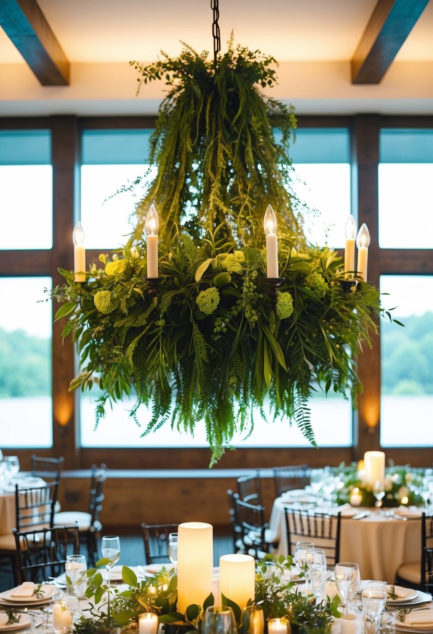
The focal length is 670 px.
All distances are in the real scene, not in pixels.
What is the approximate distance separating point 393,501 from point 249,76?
3751 millimetres

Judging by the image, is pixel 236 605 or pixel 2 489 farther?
pixel 2 489

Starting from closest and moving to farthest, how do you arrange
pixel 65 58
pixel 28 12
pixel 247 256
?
1. pixel 247 256
2. pixel 28 12
3. pixel 65 58

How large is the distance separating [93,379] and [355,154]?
576 centimetres

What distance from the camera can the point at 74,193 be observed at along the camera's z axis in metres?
7.21

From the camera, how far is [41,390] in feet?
24.2

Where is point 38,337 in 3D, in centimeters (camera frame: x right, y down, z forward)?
(-196, 22, 741)

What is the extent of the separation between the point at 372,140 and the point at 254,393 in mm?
5852

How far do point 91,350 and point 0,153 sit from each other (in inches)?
236

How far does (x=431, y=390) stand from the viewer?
7.48m

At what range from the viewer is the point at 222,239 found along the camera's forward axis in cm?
207

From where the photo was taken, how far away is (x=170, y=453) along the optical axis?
291 inches

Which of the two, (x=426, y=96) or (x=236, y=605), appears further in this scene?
(x=426, y=96)

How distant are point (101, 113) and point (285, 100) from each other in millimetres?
1986

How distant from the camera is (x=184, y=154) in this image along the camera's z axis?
2113 mm

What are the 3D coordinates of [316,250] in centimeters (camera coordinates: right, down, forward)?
(32, -21, 215)

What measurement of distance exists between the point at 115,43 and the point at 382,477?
439 centimetres

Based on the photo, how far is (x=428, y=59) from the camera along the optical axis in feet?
21.5

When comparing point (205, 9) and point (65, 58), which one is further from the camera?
point (65, 58)

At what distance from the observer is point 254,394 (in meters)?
1.96

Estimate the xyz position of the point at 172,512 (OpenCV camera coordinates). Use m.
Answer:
(-0.45, 2.00, 6.90)

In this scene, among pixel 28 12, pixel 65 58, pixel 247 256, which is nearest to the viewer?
pixel 247 256

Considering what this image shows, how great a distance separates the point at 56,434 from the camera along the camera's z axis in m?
7.17
